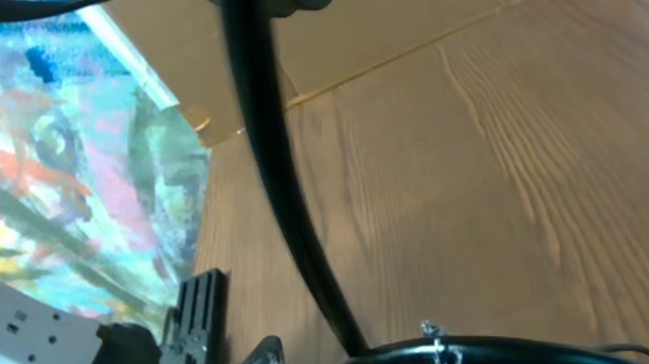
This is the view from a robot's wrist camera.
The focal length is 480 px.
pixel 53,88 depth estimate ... 87cm
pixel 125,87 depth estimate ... 88cm
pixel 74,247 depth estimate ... 112cm
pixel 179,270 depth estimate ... 119cm
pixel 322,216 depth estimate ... 65cm
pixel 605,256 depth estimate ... 43cm
